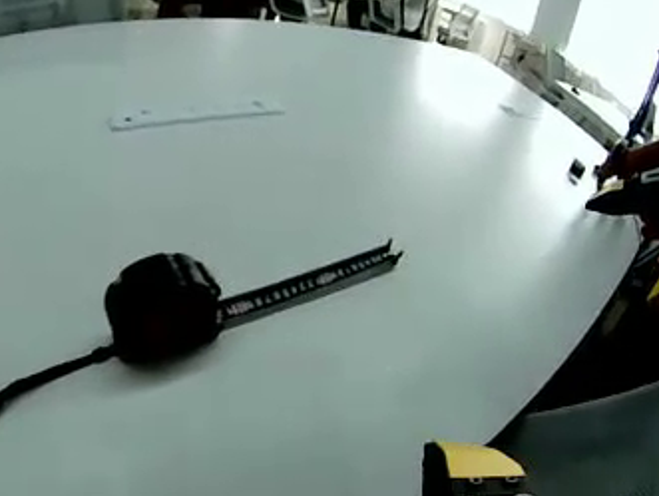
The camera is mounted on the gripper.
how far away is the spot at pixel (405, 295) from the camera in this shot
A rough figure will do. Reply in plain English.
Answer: I'd say 451 mm.
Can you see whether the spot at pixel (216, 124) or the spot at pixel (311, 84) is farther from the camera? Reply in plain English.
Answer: The farther one is the spot at pixel (311, 84).
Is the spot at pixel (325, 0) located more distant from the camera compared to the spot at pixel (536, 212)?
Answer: Yep
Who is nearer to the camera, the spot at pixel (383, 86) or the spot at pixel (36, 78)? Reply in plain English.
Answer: The spot at pixel (36, 78) is closer to the camera.
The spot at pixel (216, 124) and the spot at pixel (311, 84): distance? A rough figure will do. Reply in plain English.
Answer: I get 301 mm.
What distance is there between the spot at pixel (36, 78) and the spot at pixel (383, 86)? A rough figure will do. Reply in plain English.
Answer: It comes to 740 mm.
